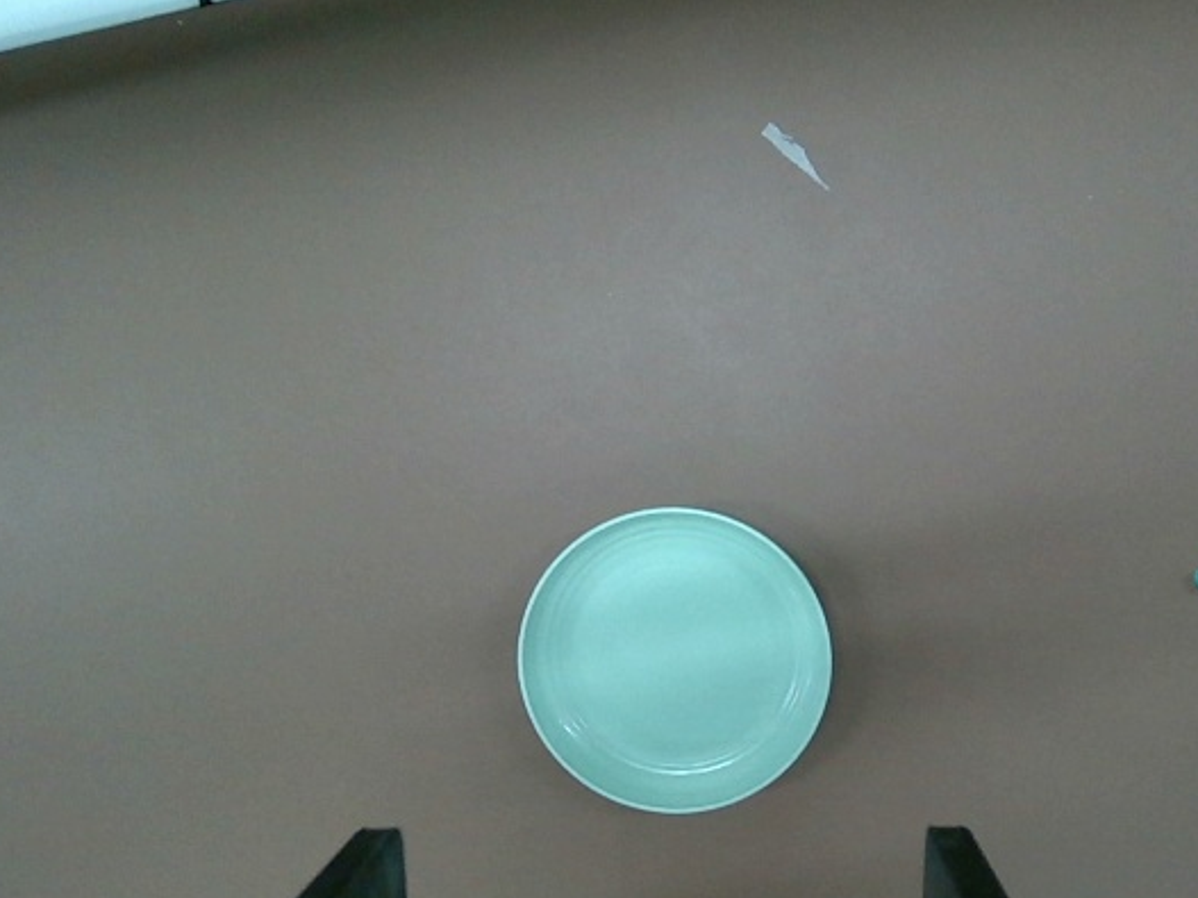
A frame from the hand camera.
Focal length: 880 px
1. How wide is the green plate at (674, 639), so I know how far to open the claw?
A) 12.8 inches
B) 21.0 inches
C) 4.8 inches
D) 7.8 inches
D)
